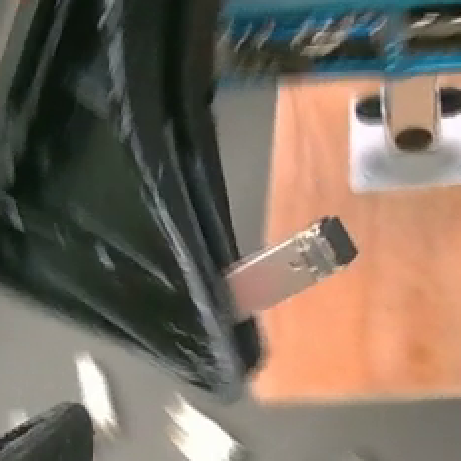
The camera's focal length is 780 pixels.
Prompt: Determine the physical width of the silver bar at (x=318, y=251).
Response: 14 millimetres

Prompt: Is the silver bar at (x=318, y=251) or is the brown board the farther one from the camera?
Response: the brown board

